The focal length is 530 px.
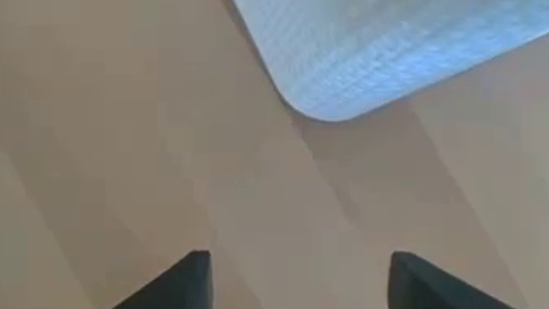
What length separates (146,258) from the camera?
171 mm

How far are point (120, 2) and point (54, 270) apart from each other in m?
0.096

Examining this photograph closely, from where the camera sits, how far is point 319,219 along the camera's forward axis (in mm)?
190

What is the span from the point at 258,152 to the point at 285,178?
0.014m

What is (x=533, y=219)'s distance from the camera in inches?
8.40

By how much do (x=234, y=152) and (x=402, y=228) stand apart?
69 mm

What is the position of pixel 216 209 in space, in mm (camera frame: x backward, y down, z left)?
(-181, 19, 20)

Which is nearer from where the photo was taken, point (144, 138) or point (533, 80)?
point (144, 138)

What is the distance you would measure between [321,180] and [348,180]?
11 mm

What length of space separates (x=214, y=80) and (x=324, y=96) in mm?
45

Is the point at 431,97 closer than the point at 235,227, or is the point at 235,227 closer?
the point at 235,227

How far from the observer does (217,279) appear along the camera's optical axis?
0.175m

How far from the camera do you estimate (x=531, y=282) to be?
0.206 m

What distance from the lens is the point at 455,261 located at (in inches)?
7.86

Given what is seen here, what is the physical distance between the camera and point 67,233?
16.7cm

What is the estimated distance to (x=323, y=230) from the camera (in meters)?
0.189

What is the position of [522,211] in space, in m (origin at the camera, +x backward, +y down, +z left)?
(-0.213, 0.023, -0.099)

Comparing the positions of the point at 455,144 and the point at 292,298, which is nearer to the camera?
the point at 292,298

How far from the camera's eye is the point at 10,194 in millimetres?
165

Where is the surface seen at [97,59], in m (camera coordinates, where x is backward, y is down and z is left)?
(-0.183, -0.033, 0.061)
